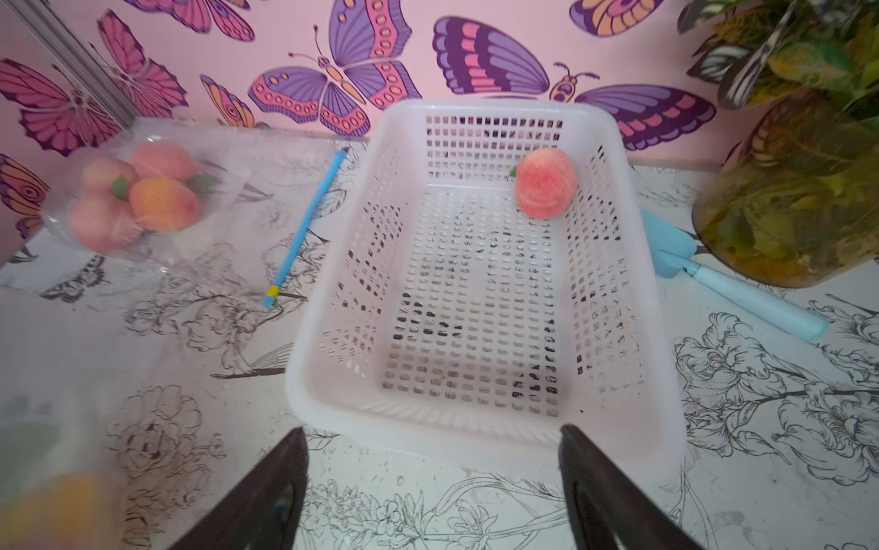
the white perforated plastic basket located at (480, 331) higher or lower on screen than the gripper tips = higher
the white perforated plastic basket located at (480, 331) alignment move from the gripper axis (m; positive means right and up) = 0.050, -0.116
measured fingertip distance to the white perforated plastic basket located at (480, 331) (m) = 0.244
